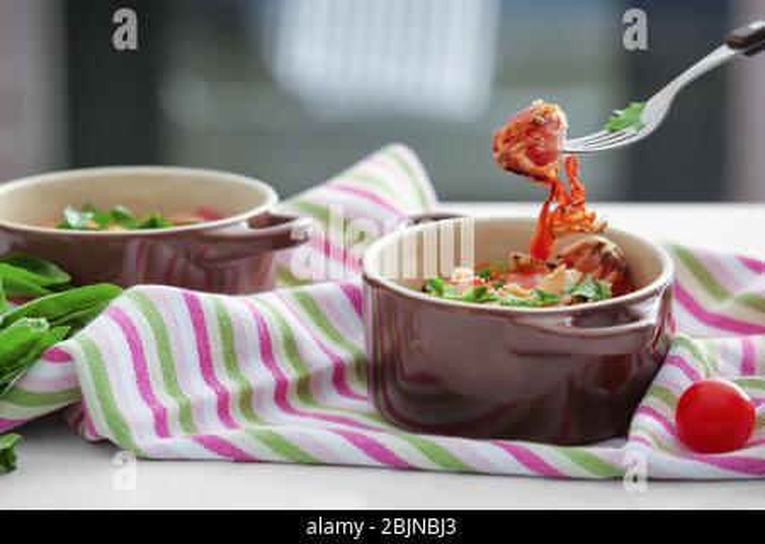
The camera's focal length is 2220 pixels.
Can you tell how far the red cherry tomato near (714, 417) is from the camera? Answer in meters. 0.78 meters
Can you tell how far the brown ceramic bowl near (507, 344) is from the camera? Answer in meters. 0.79 meters
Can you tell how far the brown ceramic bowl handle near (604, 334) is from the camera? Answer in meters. 0.78 meters
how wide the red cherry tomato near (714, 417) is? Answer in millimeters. 28 millimeters
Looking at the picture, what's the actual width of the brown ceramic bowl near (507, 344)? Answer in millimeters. 107 millimeters
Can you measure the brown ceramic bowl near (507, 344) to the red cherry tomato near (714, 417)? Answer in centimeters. 8 centimeters
